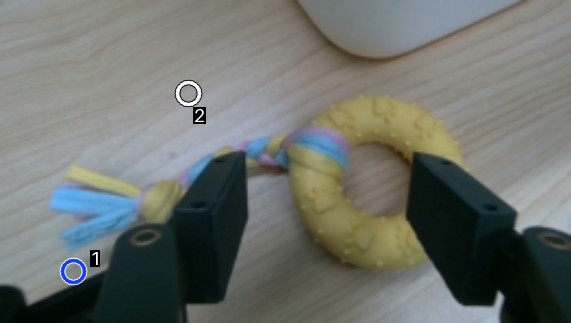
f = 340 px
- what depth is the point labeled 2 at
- 0.16 metres
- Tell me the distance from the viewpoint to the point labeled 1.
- 0.14 metres
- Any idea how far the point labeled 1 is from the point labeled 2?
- 0.09 metres
